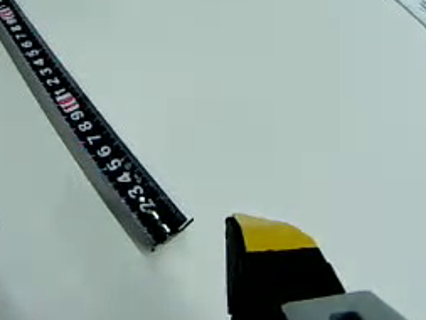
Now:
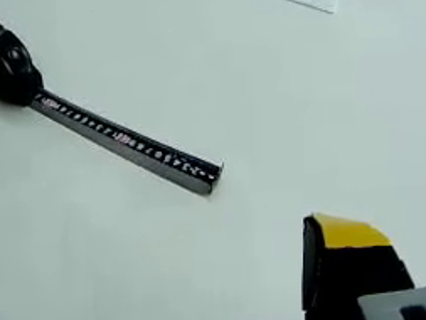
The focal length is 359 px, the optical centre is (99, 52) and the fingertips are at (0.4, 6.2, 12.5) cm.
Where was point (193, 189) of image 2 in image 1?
[133, 236]
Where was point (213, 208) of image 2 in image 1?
[152, 275]
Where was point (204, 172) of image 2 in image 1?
[159, 215]
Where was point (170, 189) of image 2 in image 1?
[105, 217]
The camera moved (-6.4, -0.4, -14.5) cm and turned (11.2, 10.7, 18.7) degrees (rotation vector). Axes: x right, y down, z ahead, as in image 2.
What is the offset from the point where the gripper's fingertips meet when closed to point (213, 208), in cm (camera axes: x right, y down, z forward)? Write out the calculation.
Match in image 1: (152, 275)
Lens distortion: noticeable, but triangulation still works here
With the camera's turn undone = (152, 275) rotated by (-11.2, -10.7, -18.7) degrees = (177, 353)
Disparity in y = 353 - 208 = 145 px
Pixels from centre = 353 - 52 = 301 px
Depth = (focal length × move down - pixels from centre × move ahead) / disparity = (359 × (-0.4) - 301 × (-14.5)) / 145 = (-143.6 - (-4364.5)) / 145 = 4220.9 / 145 = 29.1 cm
Right of the camera ≈ 10.3 cm
Down from the camera ≈ 14.0 cm
Offset = (right, down, depth) - fingertips = (10.3, 14.0, 29.1) - (0.4, 6.2, 12.5) = (9.9, 7.8, 16.6) cm
Between the fingers? no
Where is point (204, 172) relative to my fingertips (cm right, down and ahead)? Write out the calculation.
Match in image 1: (159, 215)
Lens distortion: noticeable, but triangulation still works here
With the camera's turn undone = (159, 215) rotated by (-11.2, -10.7, -18.7) degrees = (160, 281)
Disparity in y = 281 - 172 = 109 px
Pixels from centre = 281 - 52 = 229 px
Depth = (focal length × move down - pixels from centre × move ahead) / disparity = (359 × (-0.4) - 229 × (-14.5)) / 109 = (-143.6 - (-3320.5)) / 109 = 3176.9 / 109 = 29.1 cm
Right of the camera ≈ 9.2 cm
Down from the camera ≈ 10.5 cm
Offset = (right, down, depth) - fingertips = (9.2, 10.5, 29.1) - (0.4, 6.2, 12.5) = (8.8, 4.3, 16.6) cm
Between the fingers? no
